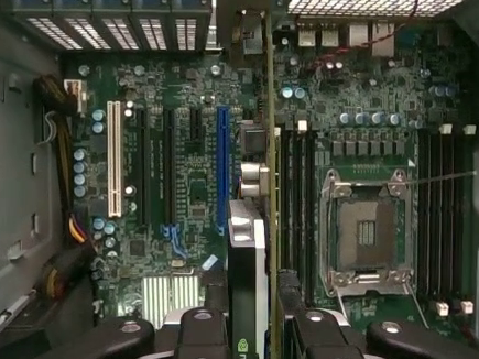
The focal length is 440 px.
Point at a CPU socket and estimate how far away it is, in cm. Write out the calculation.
Location: (366, 254)
Edges: (364, 181), (366, 292)
Size in pixels = sqrt((366 - 364)**2 + (292 - 181)**2) = 111 px
Actual size ~ 8.8 cm
Depth = focal length * actual size / size in pixels = 440 * 8.8 / 111 = 34.9 cm
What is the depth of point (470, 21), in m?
0.290
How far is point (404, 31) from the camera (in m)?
0.340
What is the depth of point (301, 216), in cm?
34.5
